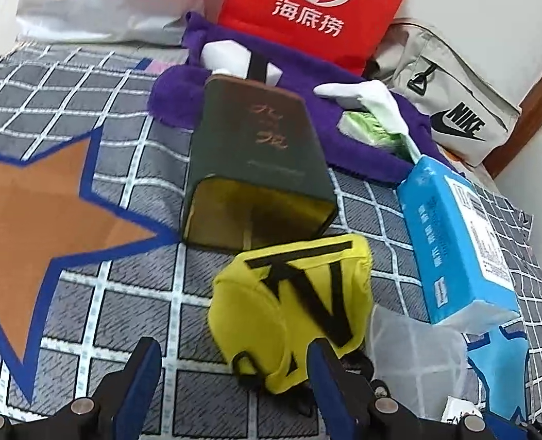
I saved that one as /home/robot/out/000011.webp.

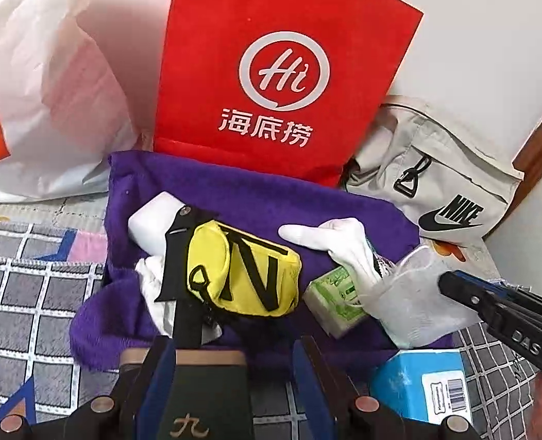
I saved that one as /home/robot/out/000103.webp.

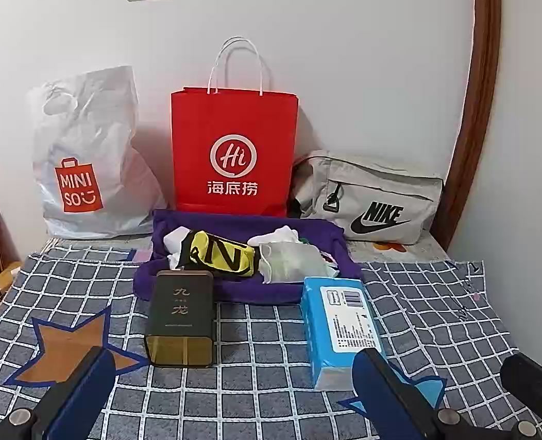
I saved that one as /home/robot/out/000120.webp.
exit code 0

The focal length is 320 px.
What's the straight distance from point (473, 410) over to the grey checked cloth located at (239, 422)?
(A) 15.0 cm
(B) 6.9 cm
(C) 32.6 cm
C
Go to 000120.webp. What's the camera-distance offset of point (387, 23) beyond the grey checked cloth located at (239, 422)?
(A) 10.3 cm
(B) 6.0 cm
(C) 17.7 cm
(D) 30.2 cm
D
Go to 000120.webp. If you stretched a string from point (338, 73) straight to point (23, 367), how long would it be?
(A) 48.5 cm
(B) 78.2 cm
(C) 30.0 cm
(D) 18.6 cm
B
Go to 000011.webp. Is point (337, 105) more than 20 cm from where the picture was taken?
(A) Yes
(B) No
A
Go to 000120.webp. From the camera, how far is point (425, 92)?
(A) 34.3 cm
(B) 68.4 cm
B
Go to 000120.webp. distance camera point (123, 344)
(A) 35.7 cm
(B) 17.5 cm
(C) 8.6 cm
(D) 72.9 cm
A
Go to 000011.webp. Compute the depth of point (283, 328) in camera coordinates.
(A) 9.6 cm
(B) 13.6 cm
B
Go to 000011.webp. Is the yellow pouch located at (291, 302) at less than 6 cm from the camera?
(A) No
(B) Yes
A
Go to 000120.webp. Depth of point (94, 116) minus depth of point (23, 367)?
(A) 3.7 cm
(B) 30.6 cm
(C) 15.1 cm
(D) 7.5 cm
C
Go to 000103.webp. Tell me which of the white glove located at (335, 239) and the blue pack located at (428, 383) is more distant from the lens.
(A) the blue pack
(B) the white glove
B
